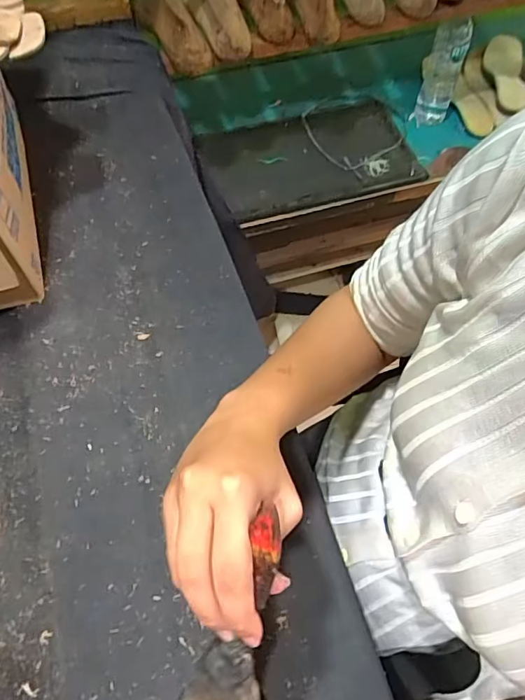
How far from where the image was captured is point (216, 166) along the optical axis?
38.39 inches

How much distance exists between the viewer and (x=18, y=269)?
50.1cm

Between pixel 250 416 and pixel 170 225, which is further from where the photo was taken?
pixel 170 225

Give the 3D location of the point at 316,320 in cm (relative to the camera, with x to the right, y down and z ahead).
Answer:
(4.5, -2.4, 43.2)

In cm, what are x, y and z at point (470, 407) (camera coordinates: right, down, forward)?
(11.3, 3.1, 28.4)

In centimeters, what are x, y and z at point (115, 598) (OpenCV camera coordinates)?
(-11.5, 19.5, 40.9)

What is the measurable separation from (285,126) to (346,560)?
853 millimetres

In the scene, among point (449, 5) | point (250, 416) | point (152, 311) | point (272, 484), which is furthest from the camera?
point (449, 5)

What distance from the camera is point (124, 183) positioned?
62.7 centimetres

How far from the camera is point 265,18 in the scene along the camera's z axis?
780 millimetres

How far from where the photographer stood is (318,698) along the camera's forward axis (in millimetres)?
377

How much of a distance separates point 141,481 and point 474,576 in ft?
0.917

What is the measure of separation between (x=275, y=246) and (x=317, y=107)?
0.961ft

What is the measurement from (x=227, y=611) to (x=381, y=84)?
1.134 meters

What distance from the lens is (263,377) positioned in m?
0.362

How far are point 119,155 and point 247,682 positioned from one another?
1.933 ft

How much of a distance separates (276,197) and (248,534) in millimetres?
772

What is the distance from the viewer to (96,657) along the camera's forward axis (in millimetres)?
390

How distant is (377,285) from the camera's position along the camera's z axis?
0.403m

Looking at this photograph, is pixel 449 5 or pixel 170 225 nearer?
pixel 170 225

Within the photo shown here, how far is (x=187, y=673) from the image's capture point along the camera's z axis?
1.264 feet

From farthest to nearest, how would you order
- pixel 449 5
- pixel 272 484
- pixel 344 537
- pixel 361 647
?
pixel 449 5
pixel 344 537
pixel 361 647
pixel 272 484

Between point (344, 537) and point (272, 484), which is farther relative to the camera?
point (344, 537)
